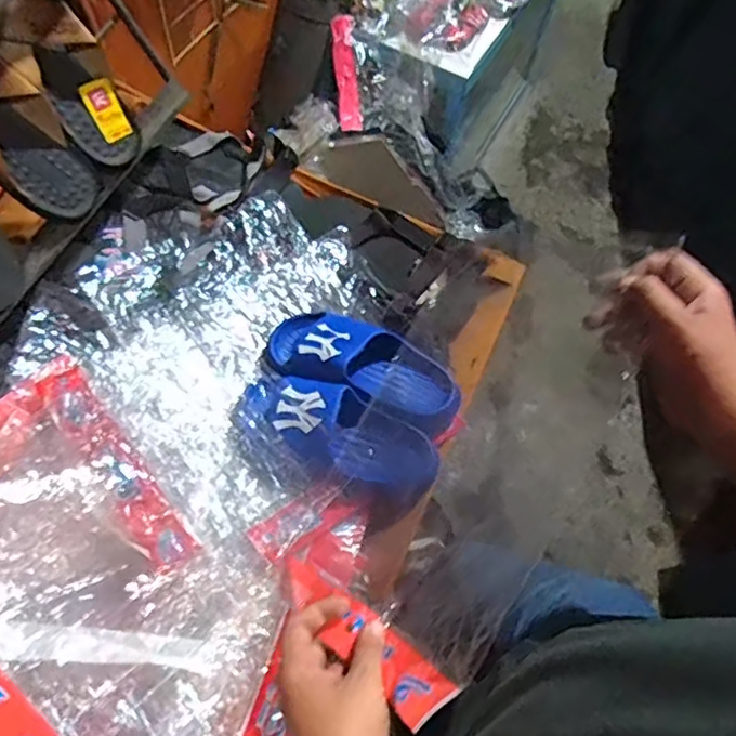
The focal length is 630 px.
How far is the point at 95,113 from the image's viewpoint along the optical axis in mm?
716

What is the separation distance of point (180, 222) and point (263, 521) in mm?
408

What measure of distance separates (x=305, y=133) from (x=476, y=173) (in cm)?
43.6

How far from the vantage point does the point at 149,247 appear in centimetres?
78.7

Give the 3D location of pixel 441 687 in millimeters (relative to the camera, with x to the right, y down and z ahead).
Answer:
(49, 214, 424)

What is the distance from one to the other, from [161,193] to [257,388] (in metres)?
0.339

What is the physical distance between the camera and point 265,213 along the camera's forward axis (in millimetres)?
819

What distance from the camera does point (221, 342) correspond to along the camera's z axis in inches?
29.24

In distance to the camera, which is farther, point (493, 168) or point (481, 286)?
point (493, 168)

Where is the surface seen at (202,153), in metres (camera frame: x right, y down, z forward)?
(-0.225, -0.293, 0.865)

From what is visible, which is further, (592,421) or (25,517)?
(592,421)

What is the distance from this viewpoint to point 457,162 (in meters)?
1.426

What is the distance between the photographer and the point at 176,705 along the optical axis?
567mm

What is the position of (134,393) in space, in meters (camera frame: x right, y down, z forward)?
(-0.247, 0.027, 0.671)

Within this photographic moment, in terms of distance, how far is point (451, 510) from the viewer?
1.473 meters

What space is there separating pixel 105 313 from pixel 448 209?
0.899 m

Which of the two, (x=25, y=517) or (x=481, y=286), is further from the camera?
(x=481, y=286)

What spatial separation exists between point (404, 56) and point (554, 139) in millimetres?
905

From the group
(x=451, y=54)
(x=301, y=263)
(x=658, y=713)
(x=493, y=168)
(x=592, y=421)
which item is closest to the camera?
(x=658, y=713)

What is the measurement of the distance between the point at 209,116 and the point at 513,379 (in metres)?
0.929

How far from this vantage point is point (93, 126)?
71.5 centimetres

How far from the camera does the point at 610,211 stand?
1844mm

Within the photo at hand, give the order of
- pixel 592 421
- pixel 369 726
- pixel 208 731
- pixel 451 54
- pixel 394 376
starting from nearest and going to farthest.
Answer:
pixel 369 726, pixel 208 731, pixel 394 376, pixel 451 54, pixel 592 421
